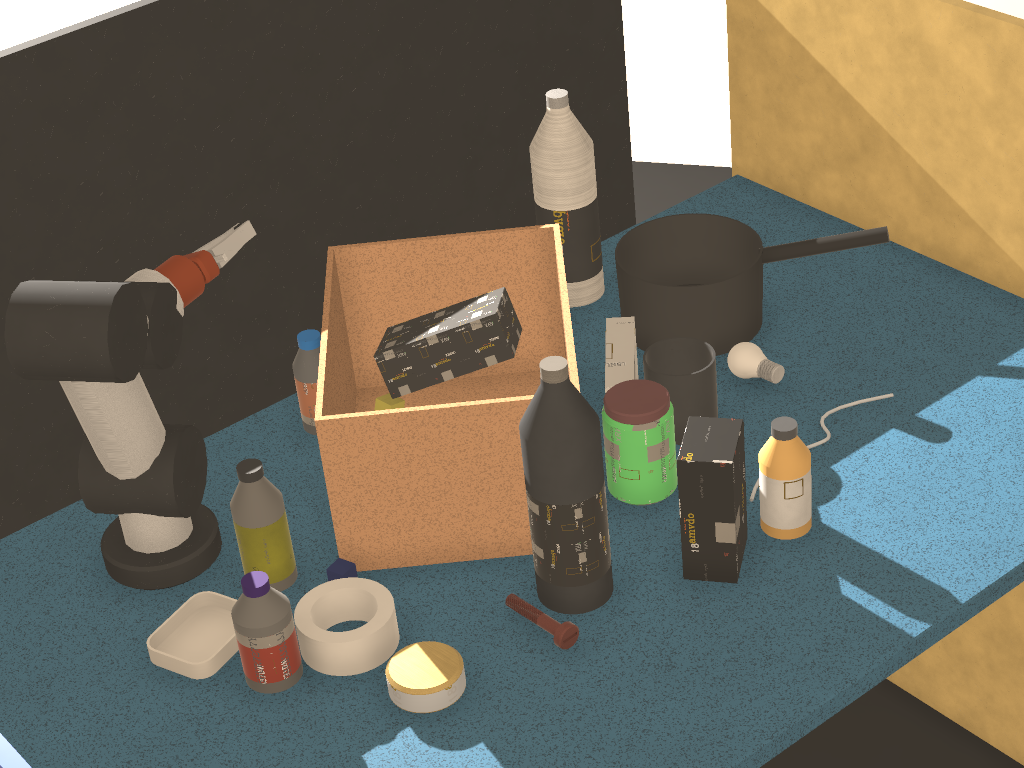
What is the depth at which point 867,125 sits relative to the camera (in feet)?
9.182

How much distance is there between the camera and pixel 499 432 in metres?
2.230

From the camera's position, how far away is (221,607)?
229.2 cm

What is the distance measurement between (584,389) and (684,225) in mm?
307

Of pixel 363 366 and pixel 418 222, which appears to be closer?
pixel 363 366

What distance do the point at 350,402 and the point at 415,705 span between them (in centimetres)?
56.3

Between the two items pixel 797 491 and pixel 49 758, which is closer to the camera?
pixel 49 758

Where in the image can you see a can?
(425, 677)

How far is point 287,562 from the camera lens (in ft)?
7.554

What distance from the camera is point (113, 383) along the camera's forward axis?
7.067ft

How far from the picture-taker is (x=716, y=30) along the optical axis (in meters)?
4.715

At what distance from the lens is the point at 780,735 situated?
204.4 cm

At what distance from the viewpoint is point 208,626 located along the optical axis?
2.267m

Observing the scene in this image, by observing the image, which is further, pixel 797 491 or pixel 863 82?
pixel 863 82

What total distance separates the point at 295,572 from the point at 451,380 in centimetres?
43.5

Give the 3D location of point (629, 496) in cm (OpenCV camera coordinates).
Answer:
(14.2, 13.6, 237.7)

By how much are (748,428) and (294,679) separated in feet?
2.257

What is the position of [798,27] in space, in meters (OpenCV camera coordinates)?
(0.411, -0.512, 2.827)
